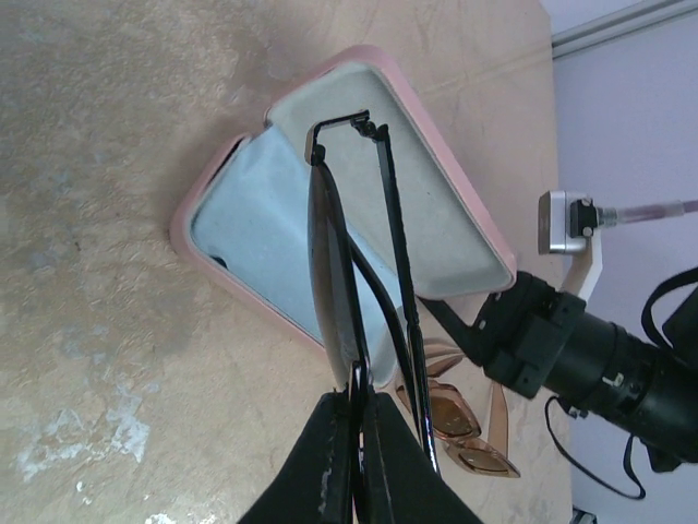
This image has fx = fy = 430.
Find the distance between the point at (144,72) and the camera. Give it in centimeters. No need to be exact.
18 cm.
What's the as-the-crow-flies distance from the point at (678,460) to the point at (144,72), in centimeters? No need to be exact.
35 cm.
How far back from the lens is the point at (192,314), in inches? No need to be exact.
7 in.
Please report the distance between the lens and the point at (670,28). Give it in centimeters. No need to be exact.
58 cm.
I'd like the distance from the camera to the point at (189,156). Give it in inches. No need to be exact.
7 in.
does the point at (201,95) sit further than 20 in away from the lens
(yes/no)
No.
